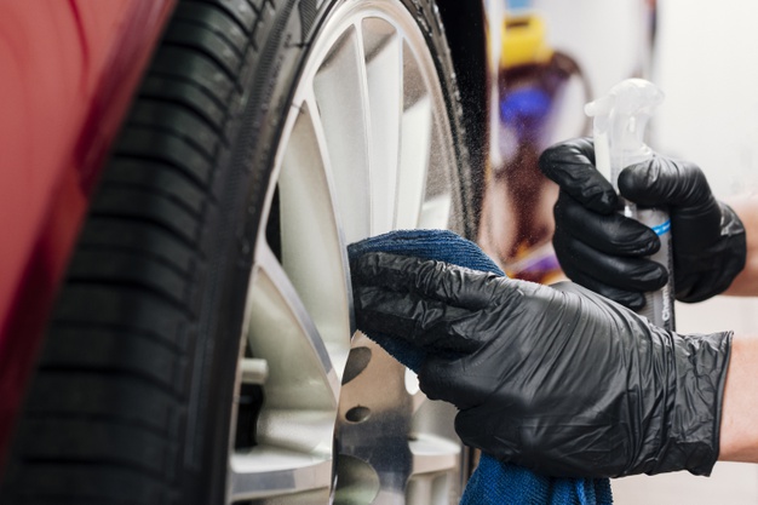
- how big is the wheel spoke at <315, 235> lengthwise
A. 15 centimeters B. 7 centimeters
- A
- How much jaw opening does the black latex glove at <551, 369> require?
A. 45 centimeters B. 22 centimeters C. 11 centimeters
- C
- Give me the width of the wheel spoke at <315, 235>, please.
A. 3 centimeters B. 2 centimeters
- A
